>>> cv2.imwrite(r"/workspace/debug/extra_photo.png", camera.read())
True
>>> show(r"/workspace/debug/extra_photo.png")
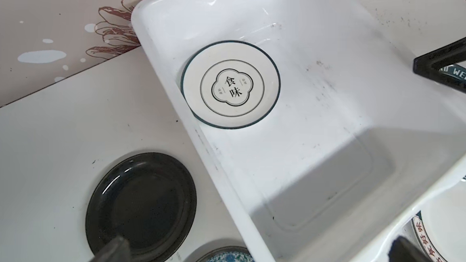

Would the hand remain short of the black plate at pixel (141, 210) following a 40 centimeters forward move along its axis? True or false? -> false
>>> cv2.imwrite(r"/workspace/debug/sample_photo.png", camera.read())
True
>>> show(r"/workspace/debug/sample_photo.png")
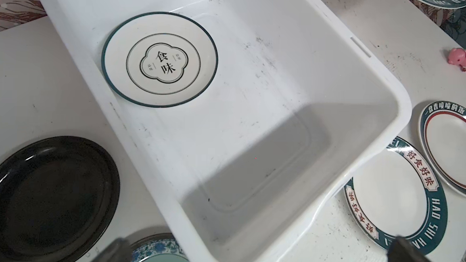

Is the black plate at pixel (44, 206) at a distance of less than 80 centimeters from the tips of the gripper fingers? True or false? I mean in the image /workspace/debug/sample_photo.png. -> true
